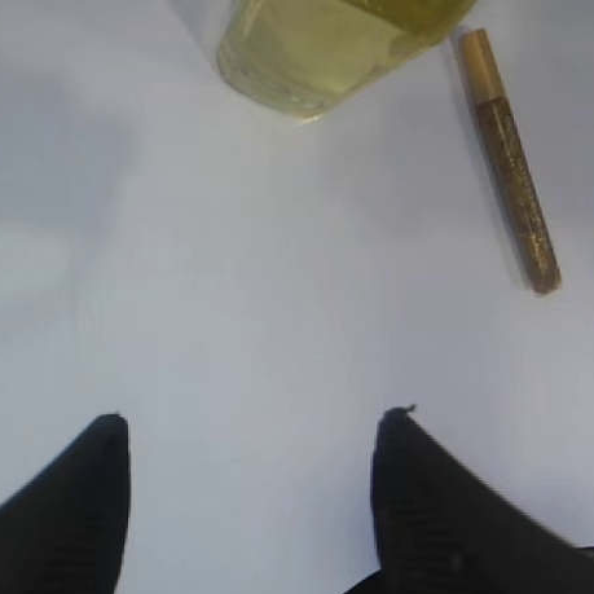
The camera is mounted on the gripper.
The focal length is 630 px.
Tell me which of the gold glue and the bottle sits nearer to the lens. I'd say the bottle.
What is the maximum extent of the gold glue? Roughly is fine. Estimated 0.13 meters.
